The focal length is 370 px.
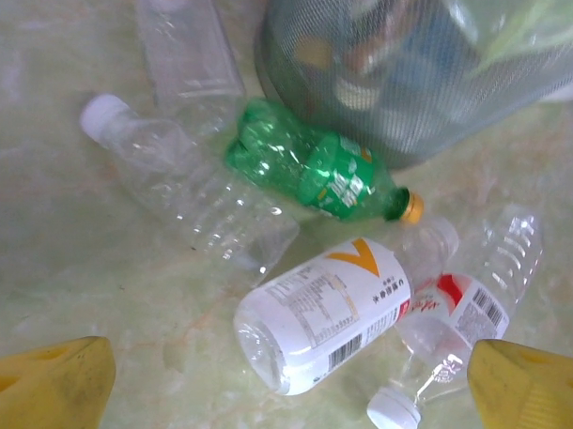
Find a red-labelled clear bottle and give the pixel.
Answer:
(460, 312)

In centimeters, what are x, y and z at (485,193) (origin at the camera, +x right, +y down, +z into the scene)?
(21.8, -2.3, 40.2)

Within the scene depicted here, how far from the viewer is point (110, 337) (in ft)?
0.726

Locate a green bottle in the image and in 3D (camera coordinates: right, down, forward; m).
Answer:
[304,172], at (0.013, -0.030, 0.261)

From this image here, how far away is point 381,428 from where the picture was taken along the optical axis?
245mm

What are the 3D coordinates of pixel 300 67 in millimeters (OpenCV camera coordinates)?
(10, -111, 277)

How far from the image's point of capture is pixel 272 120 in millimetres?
256

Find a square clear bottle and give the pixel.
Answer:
(189, 50)

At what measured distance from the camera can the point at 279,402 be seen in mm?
248

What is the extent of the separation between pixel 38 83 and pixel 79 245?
0.120 metres

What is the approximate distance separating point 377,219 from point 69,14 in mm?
285

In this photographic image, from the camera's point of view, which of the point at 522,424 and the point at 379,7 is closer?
the point at 522,424

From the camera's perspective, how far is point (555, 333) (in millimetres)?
376

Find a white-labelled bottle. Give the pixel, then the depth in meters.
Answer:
(319, 312), 0.206 meters

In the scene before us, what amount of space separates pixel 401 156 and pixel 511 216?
119mm

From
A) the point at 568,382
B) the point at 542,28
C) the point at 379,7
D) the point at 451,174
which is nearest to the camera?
the point at 568,382

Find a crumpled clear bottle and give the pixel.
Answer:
[189,187]

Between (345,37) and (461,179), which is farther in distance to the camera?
(461,179)

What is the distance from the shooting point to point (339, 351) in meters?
0.209

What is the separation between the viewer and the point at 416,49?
214mm

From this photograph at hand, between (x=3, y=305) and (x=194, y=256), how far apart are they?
0.111m

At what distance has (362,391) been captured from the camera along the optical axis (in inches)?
10.75
